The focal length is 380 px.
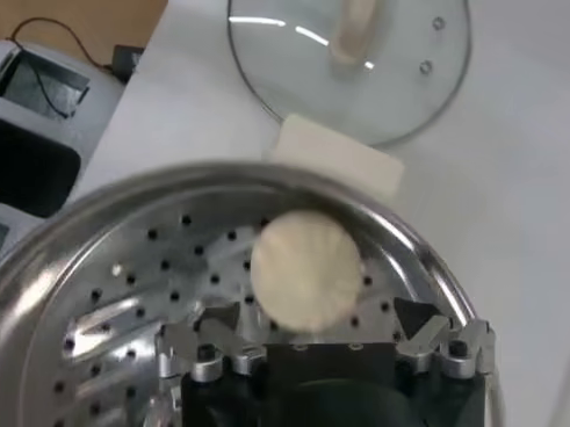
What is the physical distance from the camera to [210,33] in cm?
43.1

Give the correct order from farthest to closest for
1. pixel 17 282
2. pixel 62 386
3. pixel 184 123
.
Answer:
pixel 184 123 > pixel 62 386 > pixel 17 282

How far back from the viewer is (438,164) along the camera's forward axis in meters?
0.436

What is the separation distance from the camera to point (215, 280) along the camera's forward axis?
0.269 meters

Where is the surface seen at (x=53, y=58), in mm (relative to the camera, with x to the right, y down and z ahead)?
(-544, -365, 924)

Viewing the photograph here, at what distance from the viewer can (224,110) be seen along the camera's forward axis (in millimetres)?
427

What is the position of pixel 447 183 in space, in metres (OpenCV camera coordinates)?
(0.189, -0.034, 0.436)

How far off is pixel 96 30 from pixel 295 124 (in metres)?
1.182

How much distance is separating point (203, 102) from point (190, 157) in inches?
2.43

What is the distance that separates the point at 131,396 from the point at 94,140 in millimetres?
786

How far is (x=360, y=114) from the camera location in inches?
16.98

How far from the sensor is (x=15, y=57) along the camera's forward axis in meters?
0.921

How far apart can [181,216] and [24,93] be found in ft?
3.031

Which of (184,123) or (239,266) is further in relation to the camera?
(184,123)

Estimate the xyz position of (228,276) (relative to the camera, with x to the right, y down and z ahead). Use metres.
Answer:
(-0.039, 0.044, 0.269)

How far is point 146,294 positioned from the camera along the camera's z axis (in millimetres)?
264

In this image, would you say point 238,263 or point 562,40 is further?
point 562,40

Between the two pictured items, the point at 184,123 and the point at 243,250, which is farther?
the point at 184,123

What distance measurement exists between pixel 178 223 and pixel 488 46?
1.370 feet

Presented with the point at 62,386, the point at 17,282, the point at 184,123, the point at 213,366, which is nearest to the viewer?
the point at 213,366

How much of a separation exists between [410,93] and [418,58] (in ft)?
0.133

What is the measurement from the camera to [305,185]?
23.7cm

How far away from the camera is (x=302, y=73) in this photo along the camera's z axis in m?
0.430
